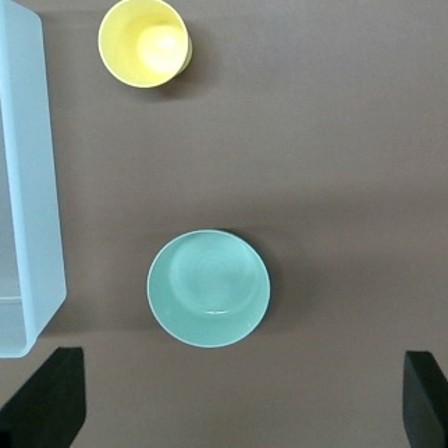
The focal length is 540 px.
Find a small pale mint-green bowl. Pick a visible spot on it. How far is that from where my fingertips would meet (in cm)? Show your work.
Where the fingertips would meet: pixel (247, 358), depth ≈ 16.4 cm
Small pale mint-green bowl: pixel (208, 280), depth ≈ 57.0 cm
Forward = object depth − fingertip depth = 57.0 − 16.4 = 40.6 cm
Right of the fingertips ≈ -6.7 cm
Down from the fingertips ≈ 7.0 cm
Straight-line distance = √(forward² + right² + down²) = √(40.6² + (-6.7)² + 7.0²) = 41.7 cm
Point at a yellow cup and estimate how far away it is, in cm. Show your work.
Position in the image: (145, 45)
Edges: (122, 0), (163, 82)
Size in pixels = √((163 − 122)² + (82 − 0)²) = 92 px
Physical size ≈ 8.7 cm
Depth = focal length × physical size / size in pixels = 540 × 8.7 / 92 = 51.1 cm
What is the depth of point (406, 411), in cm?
14.6
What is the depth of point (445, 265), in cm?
56.8
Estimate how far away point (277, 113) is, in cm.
54.7
